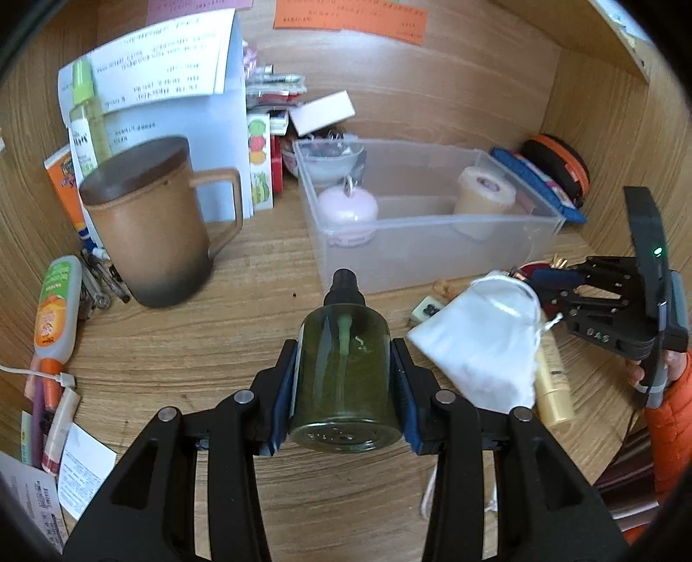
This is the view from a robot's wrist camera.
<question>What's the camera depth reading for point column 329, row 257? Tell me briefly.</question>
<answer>Around 0.170m.</answer>
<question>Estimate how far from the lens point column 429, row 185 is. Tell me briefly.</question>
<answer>0.328m.</answer>
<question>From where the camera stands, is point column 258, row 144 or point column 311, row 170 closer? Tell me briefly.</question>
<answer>Pretty sure it's point column 258, row 144.</answer>
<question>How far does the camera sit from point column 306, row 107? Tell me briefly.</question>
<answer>Maybe 0.254m.</answer>
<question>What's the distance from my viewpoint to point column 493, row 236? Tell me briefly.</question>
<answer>It's roughly 0.199m from the lens.</answer>
